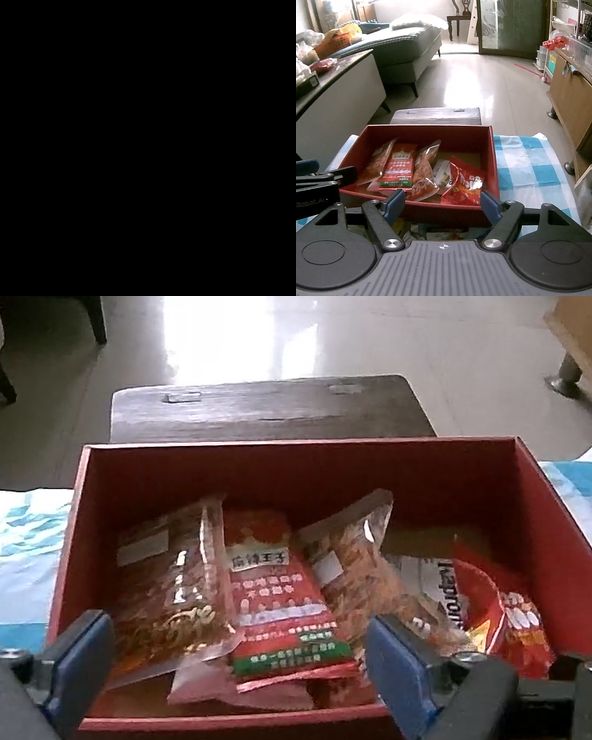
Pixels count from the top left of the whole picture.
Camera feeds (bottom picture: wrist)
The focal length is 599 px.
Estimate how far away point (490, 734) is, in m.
0.073
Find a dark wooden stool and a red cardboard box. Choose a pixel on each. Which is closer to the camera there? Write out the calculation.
Dark wooden stool: at (275, 407), depth ≈ 50.4 cm
Red cardboard box: at (579, 539), depth ≈ 29.0 cm
Depths: 29.0 < 50.4
Closer: red cardboard box
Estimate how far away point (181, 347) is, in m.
1.004
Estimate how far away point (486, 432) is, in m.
0.852
